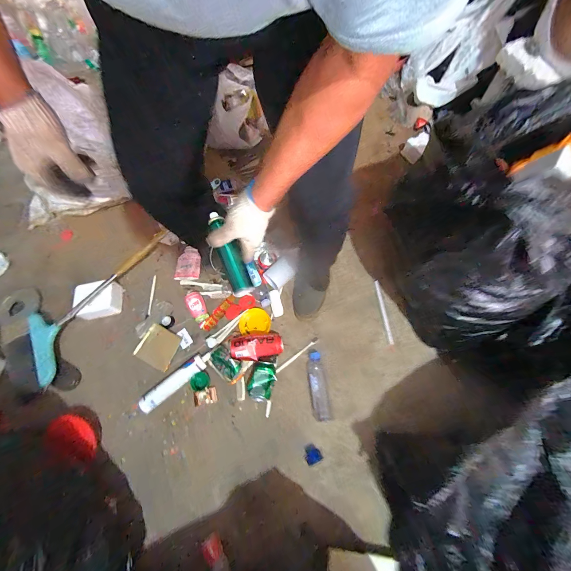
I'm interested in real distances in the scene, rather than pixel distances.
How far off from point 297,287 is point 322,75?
0.67m

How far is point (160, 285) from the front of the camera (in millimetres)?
1038

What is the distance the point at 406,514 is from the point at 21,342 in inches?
53.49

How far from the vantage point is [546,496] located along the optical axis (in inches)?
19.97

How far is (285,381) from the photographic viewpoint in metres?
0.84

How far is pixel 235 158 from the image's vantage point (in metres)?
1.07

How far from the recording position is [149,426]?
0.82 meters

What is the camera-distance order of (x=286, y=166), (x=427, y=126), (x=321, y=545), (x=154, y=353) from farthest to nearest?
1. (x=427, y=126)
2. (x=154, y=353)
3. (x=321, y=545)
4. (x=286, y=166)

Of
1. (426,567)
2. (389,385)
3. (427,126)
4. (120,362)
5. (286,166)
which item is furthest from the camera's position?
(427,126)

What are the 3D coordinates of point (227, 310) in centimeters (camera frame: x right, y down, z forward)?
(-20.8, 9.0, 96.3)

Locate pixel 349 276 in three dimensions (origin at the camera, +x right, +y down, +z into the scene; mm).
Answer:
(232, -31, 978)

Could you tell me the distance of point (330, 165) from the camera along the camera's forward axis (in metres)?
0.90

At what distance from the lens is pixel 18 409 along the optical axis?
3.057 ft

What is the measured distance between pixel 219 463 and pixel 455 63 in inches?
62.58

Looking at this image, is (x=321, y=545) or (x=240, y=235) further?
(x=321, y=545)

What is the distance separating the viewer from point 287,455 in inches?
29.65

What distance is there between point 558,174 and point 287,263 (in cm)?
72.2

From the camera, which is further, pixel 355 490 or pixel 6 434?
pixel 6 434

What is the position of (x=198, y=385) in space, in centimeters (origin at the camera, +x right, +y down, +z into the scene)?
(-27.4, 31.4, 84.6)

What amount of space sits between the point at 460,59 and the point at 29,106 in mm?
1335

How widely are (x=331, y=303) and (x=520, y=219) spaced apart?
0.62 m

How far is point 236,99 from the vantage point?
1.06 m

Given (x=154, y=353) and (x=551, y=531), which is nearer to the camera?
(x=551, y=531)
